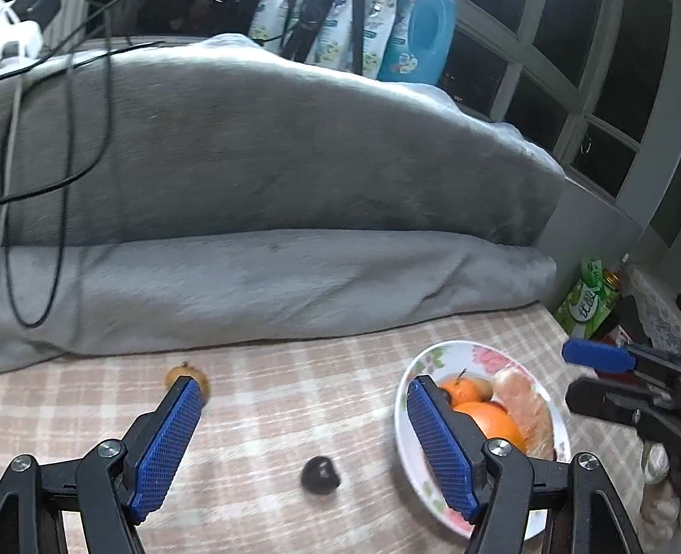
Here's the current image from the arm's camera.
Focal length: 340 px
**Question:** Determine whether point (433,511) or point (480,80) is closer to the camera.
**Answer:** point (433,511)

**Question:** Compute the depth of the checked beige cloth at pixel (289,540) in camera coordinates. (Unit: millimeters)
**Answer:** approximately 148 mm

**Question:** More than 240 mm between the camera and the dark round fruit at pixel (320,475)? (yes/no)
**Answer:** no

